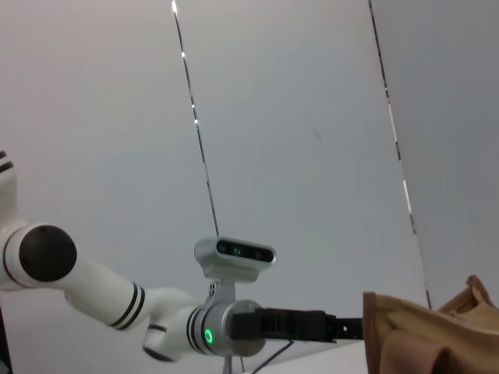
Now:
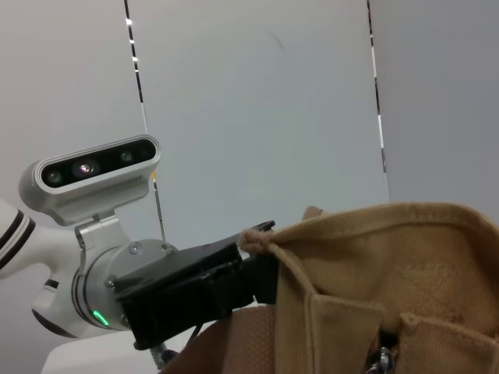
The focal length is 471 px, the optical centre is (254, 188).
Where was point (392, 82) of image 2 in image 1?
[413, 160]
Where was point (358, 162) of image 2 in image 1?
[390, 227]
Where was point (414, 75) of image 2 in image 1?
[431, 154]
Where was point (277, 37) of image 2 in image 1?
[314, 130]
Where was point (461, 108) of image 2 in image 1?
[473, 182]
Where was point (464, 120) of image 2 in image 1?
[477, 191]
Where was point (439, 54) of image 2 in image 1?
[450, 139]
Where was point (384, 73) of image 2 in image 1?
[406, 152]
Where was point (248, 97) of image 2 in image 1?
[293, 180]
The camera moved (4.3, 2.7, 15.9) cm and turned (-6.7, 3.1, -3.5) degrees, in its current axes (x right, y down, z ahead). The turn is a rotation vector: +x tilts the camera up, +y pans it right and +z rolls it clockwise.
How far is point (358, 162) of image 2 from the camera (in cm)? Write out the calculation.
In image 1: (390, 227)
Lens distortion: small
Without the rotation = (390, 227) rotated by (6.7, -3.1, 3.5) degrees = (361, 179)
Parallax in y = 179 - 162 = 17 px
Pixels from centre = 179 - 188 = -9 px
Depth = (focal length * move down - pixels from centre * move ahead) / parallax = (471 * 2.7 - (-9) * 15.9) / 17 = (1271.7 - (-143.1)) / 17 = 1414.8 / 17 = 83.2 cm
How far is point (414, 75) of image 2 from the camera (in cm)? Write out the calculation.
In image 1: (431, 154)
Lens distortion: small
Without the rotation = (431, 154) rotated by (6.7, -3.1, 3.5) degrees = (408, 109)
Parallax in y = 109 - 75 = 34 px
Pixels from centre = 109 - 188 = -79 px
Depth = (focal length * move down - pixels from centre * move ahead) / parallax = (471 * 2.7 - (-79) * 15.9) / 34 = (1271.7 - (-1256.1)) / 34 = 2527.8 / 34 = 74.3 cm
